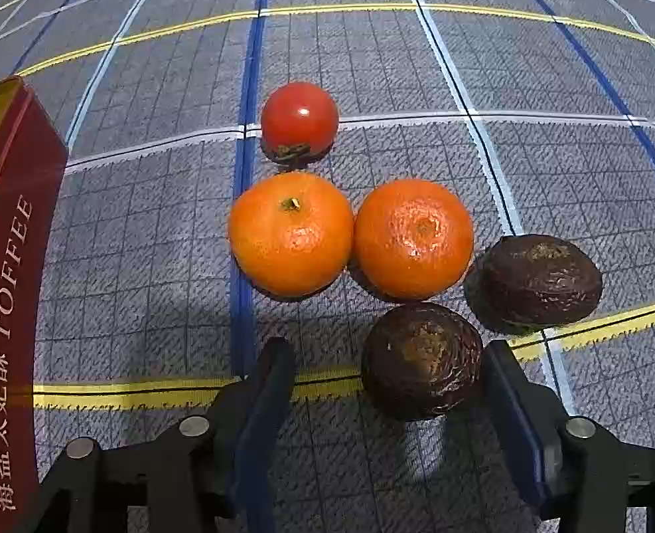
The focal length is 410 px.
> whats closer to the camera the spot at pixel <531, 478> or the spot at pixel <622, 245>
spot at pixel <531, 478>
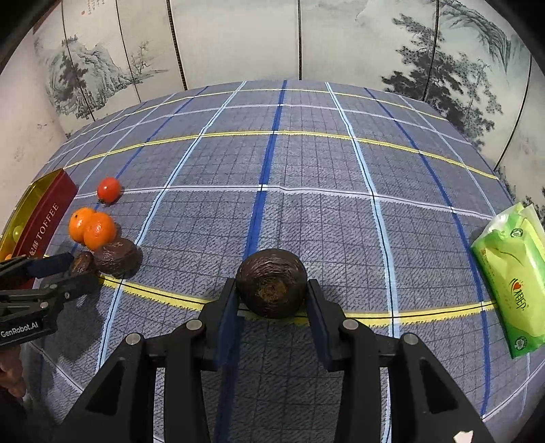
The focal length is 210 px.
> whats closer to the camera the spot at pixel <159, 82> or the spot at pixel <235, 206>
spot at pixel <235, 206>
